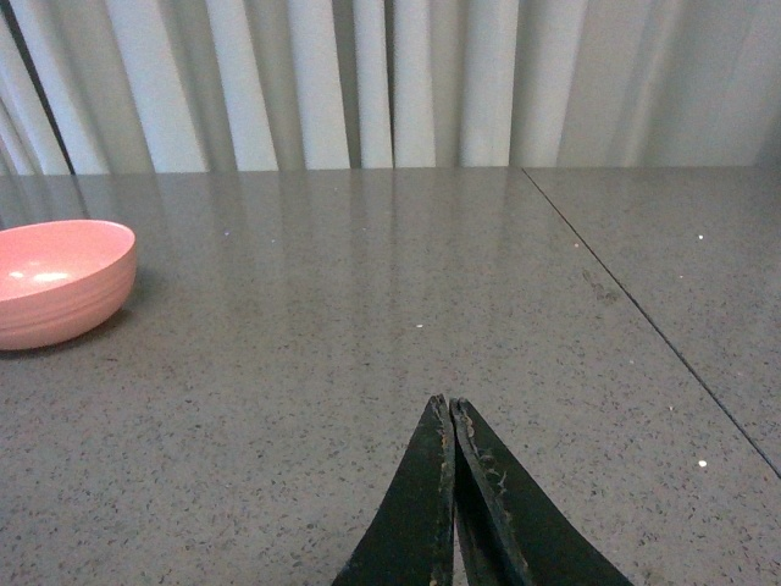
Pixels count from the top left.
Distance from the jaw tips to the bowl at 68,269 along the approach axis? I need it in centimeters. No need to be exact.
Approx. 27 cm.
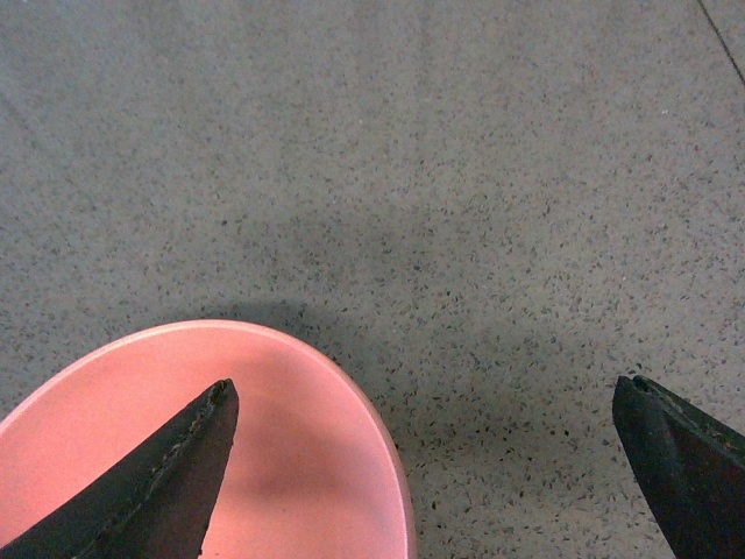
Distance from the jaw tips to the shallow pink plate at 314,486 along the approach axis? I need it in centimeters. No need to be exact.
Approx. 4 cm.
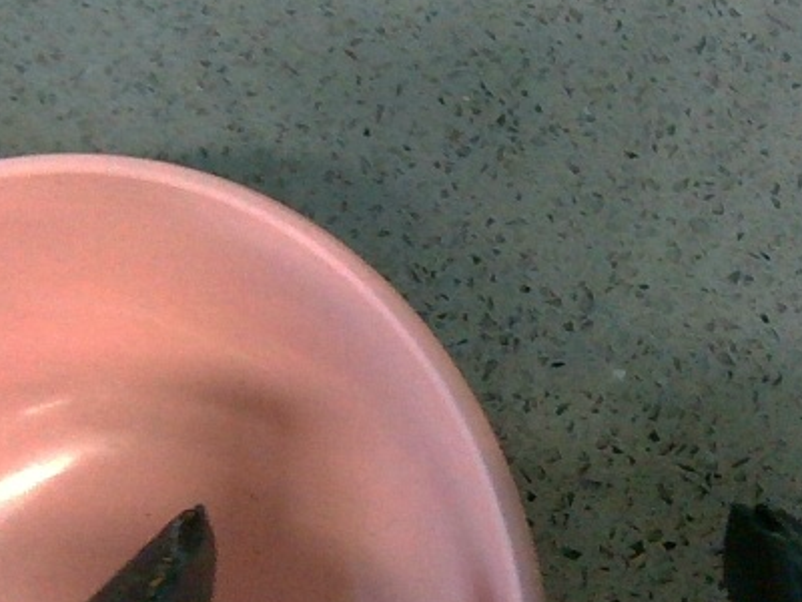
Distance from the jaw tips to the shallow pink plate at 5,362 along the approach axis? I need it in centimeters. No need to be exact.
Approx. 4 cm.
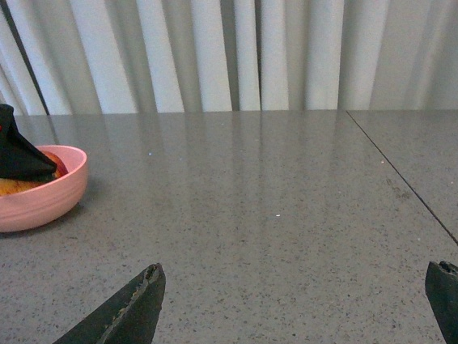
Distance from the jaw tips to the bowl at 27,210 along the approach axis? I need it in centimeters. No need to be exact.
Approx. 17 cm.
